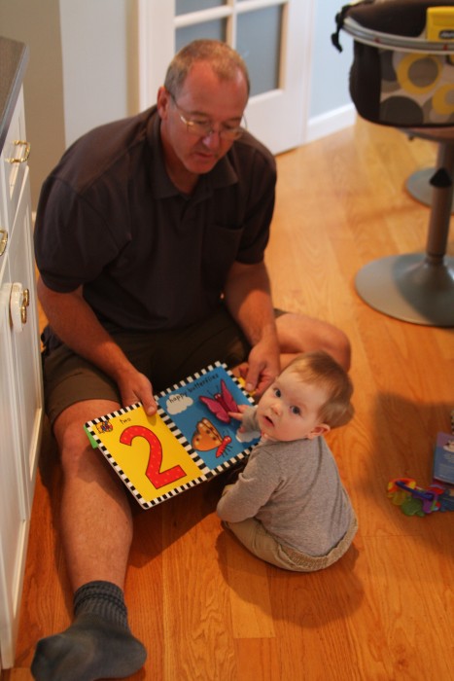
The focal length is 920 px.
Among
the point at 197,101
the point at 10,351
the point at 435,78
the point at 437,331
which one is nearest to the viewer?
the point at 10,351

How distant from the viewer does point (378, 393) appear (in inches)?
93.8

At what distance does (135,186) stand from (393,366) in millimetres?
936

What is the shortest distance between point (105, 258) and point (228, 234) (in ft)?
1.01

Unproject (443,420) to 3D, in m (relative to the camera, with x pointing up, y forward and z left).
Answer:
(-0.20, 2.29, -0.54)

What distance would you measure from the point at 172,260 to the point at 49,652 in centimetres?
89

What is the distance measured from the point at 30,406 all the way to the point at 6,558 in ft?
1.46

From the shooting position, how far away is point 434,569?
1.87 meters

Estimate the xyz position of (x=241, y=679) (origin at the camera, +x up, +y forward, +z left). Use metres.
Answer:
(-0.60, 1.63, -0.03)

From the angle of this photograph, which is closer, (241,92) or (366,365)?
(241,92)

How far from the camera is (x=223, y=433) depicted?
1.98 metres

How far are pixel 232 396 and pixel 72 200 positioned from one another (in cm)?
55

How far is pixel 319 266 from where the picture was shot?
9.66 ft

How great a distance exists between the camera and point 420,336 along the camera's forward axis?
2617 mm

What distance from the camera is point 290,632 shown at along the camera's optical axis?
1.72m

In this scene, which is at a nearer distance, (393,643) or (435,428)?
(393,643)

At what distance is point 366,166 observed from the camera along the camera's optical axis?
11.8 ft

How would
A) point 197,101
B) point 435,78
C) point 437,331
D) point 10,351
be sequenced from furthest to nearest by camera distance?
point 437,331 > point 435,78 > point 197,101 > point 10,351

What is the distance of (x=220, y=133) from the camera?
184 cm

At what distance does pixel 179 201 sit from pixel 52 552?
777 millimetres

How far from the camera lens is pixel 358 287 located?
283 cm

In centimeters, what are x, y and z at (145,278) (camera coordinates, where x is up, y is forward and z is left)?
(14, 204, 18)

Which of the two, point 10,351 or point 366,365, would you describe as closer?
point 10,351
